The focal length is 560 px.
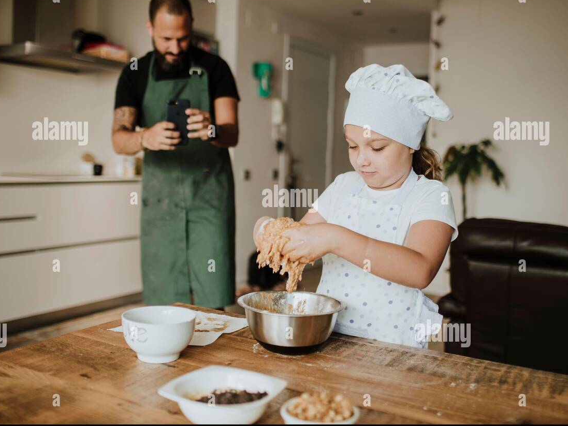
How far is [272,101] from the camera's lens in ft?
18.6

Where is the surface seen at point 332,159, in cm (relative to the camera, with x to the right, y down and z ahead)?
(60, -66, 697)

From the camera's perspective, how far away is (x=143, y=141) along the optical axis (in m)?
2.25

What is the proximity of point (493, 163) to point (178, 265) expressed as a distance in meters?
3.41

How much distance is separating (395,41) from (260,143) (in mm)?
2795

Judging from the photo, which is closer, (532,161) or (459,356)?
(459,356)

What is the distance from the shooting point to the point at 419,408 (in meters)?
0.89

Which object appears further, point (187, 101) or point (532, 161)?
point (532, 161)

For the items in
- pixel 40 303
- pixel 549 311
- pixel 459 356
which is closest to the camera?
pixel 459 356

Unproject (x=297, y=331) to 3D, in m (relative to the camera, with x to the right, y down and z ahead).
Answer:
(0.03, 0.23, 1.09)

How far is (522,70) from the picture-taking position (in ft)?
16.1

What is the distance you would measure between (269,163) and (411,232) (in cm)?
440

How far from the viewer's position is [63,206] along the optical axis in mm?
3869

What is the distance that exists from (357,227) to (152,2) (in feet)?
4.68

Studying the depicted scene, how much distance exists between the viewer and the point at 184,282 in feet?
7.84

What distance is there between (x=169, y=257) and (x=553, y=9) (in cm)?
414

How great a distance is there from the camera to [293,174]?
616 cm

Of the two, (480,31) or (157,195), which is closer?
(157,195)

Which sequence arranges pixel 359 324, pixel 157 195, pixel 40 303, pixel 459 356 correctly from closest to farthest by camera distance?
pixel 459 356 < pixel 359 324 < pixel 157 195 < pixel 40 303

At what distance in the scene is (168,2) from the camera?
2292mm

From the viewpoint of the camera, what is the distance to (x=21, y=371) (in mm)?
1014

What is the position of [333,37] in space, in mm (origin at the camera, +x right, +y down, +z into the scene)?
(594, -2119, 6799)

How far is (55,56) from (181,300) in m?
2.34
